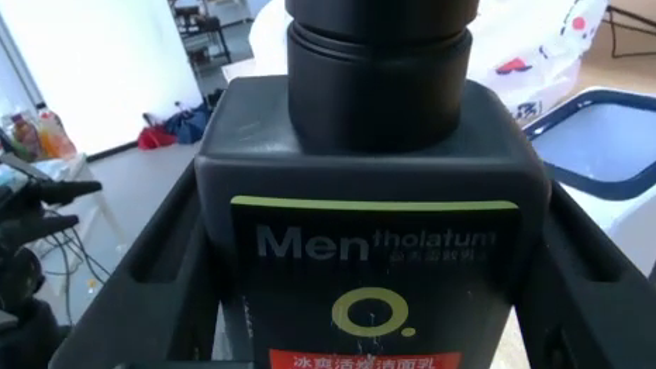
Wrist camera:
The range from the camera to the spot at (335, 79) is 7.3 centimeters.
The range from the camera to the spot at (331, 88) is 7.4 centimeters.
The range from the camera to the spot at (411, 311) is 9.2 centimeters.
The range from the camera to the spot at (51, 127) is 142.5 centimeters.
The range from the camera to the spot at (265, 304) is 9.3 centimeters.
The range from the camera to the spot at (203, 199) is 8.3 centimeters.
